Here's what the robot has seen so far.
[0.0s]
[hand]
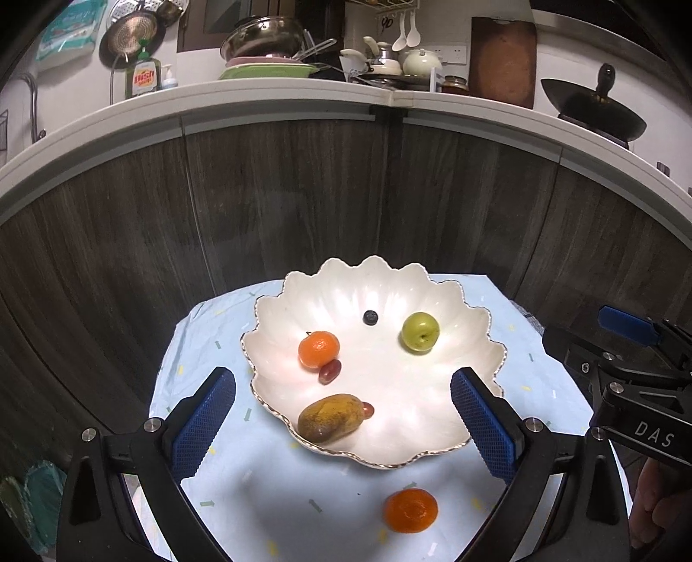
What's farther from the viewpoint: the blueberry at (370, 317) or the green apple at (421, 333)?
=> the blueberry
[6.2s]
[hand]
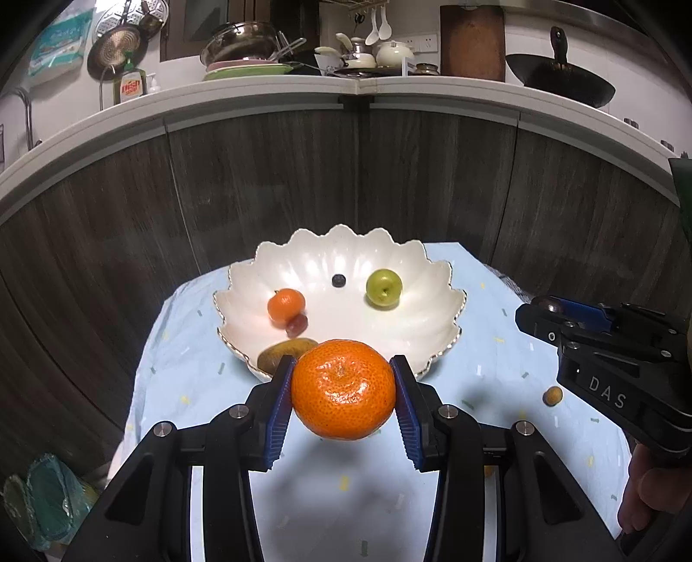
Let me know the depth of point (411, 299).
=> 35.1 cm
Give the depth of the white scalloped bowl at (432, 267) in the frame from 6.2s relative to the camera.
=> 33.8 cm
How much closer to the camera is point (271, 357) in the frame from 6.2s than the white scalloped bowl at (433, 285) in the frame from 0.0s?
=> 14.7 cm
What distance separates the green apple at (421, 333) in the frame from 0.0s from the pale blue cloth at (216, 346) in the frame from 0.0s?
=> 26.2 cm
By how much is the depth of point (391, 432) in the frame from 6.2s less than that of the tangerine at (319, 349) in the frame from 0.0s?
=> 5.6 cm
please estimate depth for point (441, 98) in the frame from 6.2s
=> 38.9 cm
